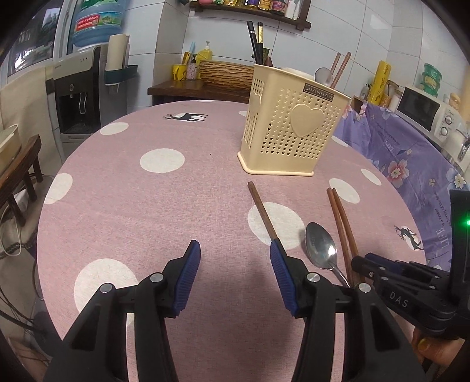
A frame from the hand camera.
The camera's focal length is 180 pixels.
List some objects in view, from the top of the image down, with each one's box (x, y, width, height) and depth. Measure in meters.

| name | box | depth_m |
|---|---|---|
| yellow pump bottle | [196, 41, 17, 38] | 0.849 |
| brown wicker basket | [199, 60, 55, 30] | 0.673 |
| yellow cup | [172, 64, 15, 17] | 0.835 |
| cream plastic utensil basket | [237, 65, 113, 111] | 0.210 |
| metal spoon | [315, 67, 18, 20] | 0.221 |
| brown wooden chopstick | [248, 181, 30, 59] | 0.223 |
| brown wooden chopstick | [327, 188, 27, 97] | 0.176 |
| metal spoon | [305, 222, 45, 65] | 0.165 |

